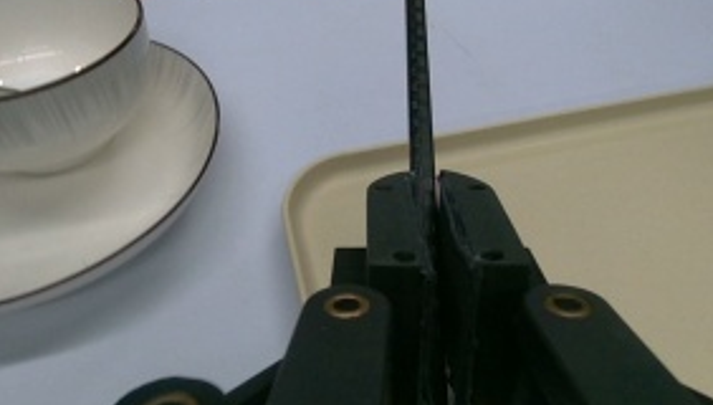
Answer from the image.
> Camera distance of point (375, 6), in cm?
Estimated at 38.7 centimeters.
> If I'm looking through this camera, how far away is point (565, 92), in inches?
12.8 inches.
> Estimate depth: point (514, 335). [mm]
Looks like 71 millimeters.
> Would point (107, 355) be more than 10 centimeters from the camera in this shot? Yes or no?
yes
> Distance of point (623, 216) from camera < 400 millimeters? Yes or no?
yes
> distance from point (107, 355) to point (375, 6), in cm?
Close to 28.5 centimeters.
